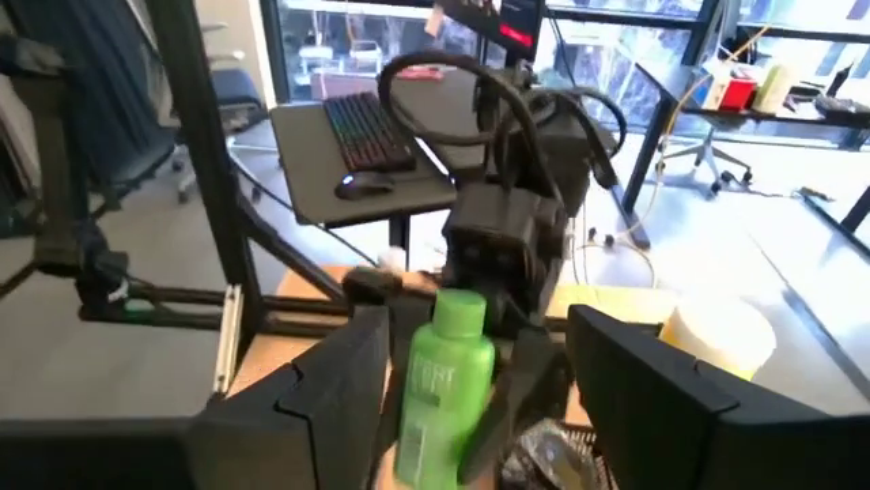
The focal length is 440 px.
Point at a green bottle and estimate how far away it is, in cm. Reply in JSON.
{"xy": [451, 360], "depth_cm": 18.8}
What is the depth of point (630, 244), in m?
2.465
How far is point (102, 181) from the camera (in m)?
2.457
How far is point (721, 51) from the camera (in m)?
2.960
